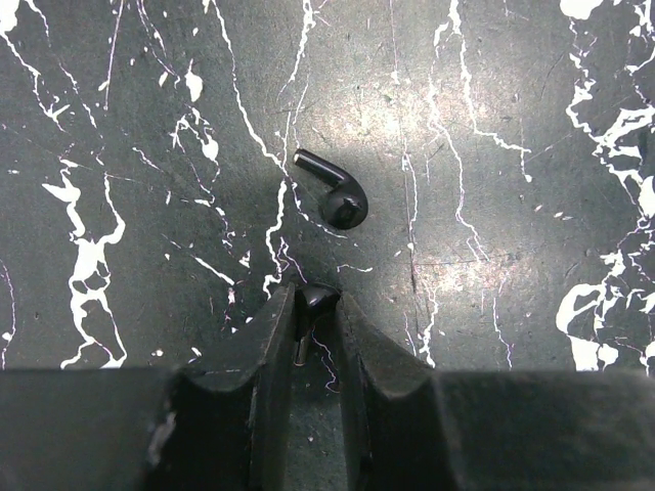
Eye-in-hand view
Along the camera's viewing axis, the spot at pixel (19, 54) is 138 millimetres out.
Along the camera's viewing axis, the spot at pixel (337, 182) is 138 millimetres out.
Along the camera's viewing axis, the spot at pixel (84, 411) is 32 millimetres out.
